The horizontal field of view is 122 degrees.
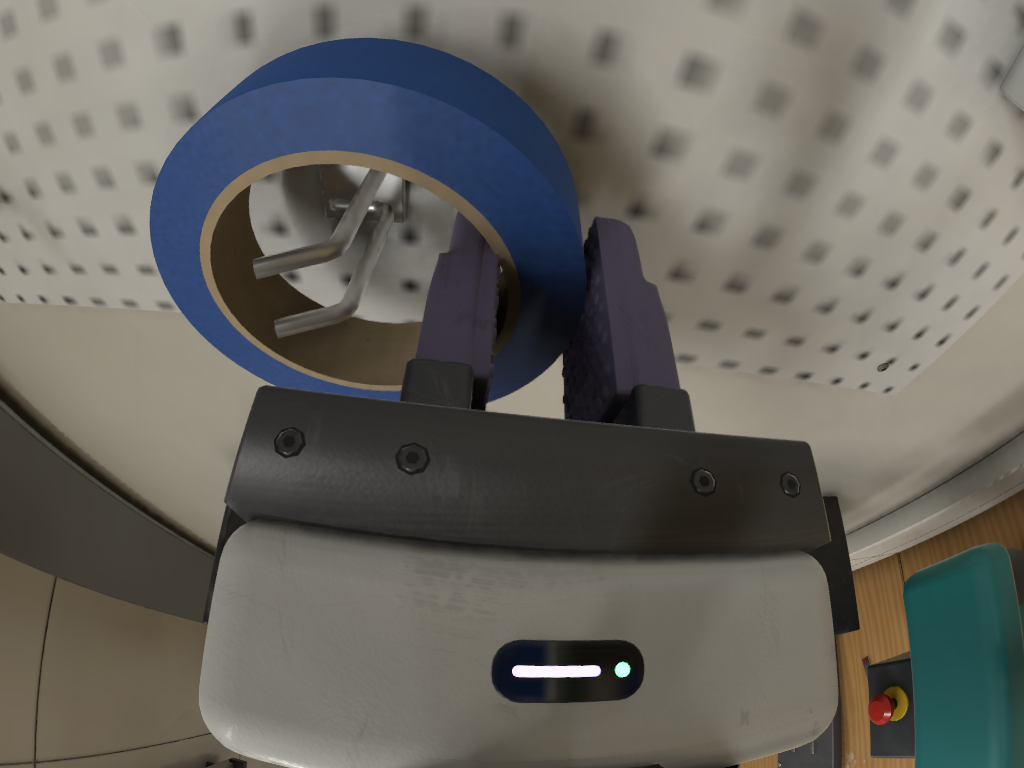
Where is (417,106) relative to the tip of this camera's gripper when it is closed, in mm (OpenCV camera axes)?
(-22, -14, -56)

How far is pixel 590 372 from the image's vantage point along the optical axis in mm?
103

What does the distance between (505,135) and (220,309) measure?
9.0cm

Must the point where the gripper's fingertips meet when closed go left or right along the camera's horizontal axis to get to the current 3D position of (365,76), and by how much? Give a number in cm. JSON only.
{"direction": "left", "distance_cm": 3.1}

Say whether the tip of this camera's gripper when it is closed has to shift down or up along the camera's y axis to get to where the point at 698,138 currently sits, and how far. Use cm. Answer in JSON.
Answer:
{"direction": "up", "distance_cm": 4.1}

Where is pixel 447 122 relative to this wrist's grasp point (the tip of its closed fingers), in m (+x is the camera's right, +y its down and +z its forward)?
(-0.017, -0.012, -0.054)

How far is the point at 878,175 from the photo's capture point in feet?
0.400

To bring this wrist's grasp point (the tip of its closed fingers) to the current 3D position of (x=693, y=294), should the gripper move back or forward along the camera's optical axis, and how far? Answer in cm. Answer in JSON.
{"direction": "forward", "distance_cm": 5.4}

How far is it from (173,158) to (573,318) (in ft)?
0.324

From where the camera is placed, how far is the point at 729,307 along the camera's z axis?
7.32 inches

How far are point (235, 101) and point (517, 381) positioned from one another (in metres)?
0.102

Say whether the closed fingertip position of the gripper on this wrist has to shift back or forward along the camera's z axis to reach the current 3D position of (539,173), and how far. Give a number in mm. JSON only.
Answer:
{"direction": "back", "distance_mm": 45}

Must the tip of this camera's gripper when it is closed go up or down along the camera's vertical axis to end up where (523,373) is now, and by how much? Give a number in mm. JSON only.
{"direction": "down", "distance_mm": 30}

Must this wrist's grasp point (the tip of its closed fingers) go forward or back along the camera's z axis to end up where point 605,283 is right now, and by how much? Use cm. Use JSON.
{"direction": "back", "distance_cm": 2.8}

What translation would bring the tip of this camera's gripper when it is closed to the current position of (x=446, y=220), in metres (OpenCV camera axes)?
(-0.029, -0.023, 0.029)

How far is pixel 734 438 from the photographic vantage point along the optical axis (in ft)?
0.242

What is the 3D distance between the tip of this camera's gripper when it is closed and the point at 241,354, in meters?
0.093

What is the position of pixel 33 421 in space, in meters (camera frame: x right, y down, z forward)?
(-0.601, 0.047, 0.387)

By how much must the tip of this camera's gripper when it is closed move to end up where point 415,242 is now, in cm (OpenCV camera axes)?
(-4.1, -1.8, 3.7)

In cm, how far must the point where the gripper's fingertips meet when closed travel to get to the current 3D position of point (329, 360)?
7.0
